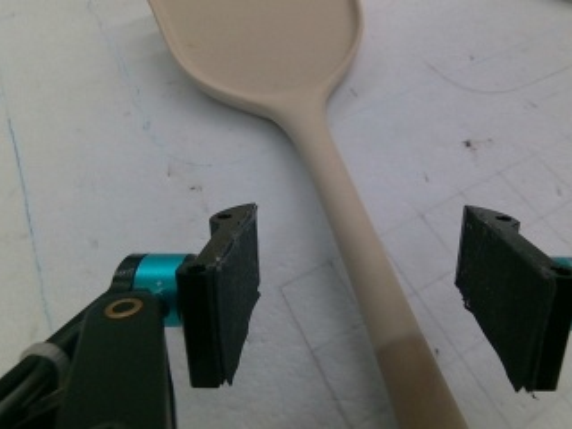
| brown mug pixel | Brown mug not visible |
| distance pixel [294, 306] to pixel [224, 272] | 6.2 centimetres |
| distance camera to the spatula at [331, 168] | 14.2 centimetres |
